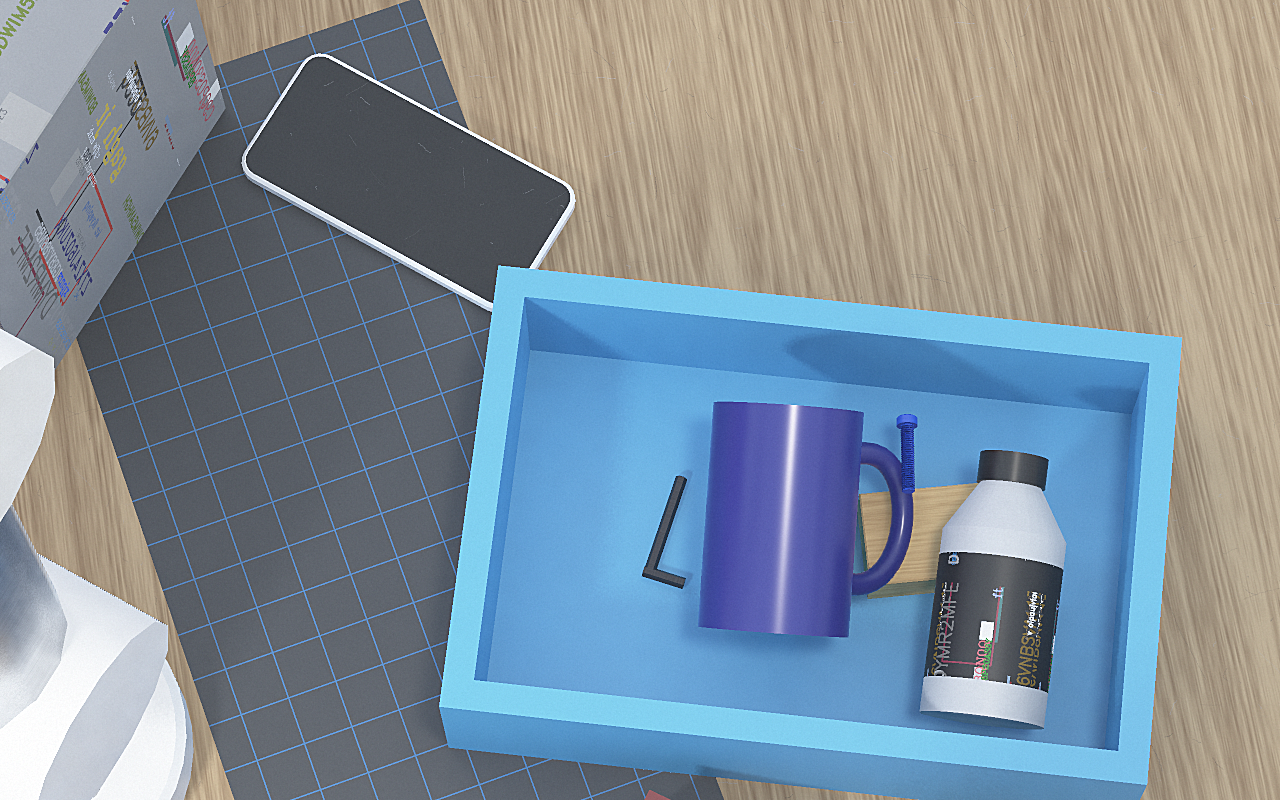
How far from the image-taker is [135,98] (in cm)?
175.6

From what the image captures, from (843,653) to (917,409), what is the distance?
11.9 cm

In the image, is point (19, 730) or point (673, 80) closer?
point (19, 730)

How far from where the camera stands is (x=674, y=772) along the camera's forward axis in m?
1.782

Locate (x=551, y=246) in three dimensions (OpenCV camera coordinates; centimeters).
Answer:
(-4.1, -7.0, 185.8)

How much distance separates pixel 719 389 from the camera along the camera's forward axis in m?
1.834

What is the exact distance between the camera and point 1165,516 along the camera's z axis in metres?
1.739

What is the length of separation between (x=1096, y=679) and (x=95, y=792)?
17.49 inches

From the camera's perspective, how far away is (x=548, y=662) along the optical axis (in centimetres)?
179.5

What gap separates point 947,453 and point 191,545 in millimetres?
342

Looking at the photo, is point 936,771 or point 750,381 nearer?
point 936,771

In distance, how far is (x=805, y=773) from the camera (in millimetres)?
1755

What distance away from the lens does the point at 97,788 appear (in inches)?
65.76

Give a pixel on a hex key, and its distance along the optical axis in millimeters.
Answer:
[662, 538], 1808 millimeters

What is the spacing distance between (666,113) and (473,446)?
0.184 metres

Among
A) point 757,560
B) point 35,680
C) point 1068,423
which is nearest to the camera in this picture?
point 35,680

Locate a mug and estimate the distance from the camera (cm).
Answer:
(791, 519), 171.6 cm

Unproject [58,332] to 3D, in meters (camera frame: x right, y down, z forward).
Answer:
(-0.261, -0.030, 1.820)

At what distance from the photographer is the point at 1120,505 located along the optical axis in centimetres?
181.6
